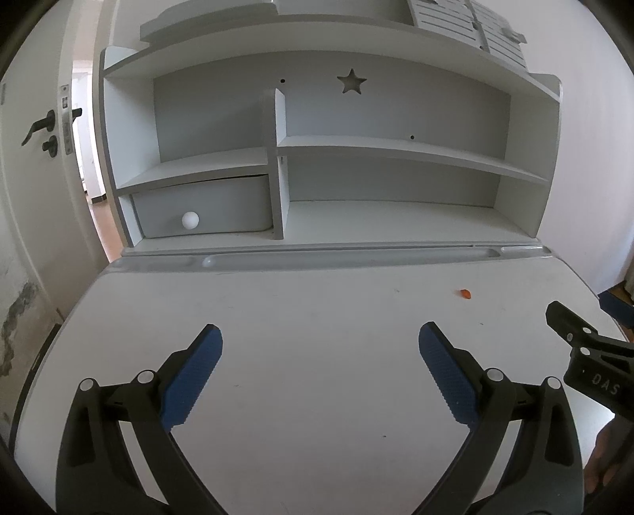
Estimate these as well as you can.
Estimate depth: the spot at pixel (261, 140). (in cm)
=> 37.6 centimeters
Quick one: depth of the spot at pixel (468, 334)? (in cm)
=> 18.6 centimeters
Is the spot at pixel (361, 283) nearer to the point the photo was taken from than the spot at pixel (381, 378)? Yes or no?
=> No
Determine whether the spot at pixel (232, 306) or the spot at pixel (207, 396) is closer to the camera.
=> The spot at pixel (207, 396)
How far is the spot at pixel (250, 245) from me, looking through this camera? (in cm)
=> 31.1 centimeters
